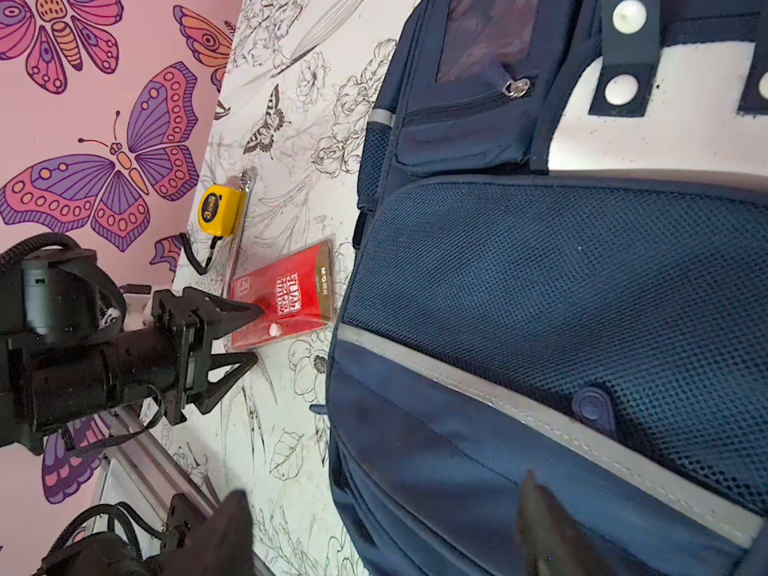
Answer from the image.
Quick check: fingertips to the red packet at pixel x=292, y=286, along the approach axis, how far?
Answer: ~0.360 m
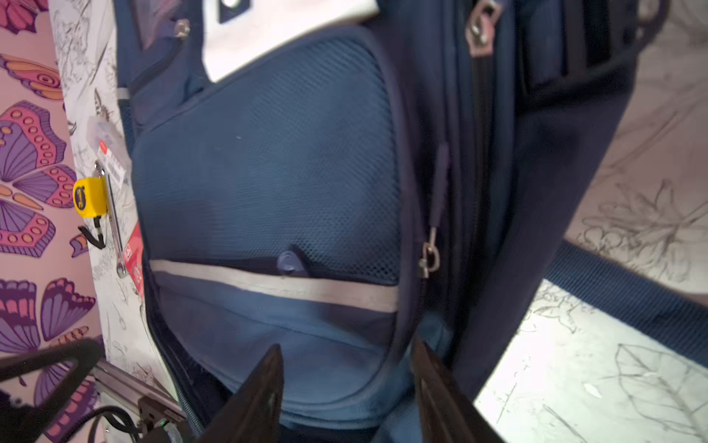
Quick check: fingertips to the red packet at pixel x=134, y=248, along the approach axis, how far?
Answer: ~0.242 m
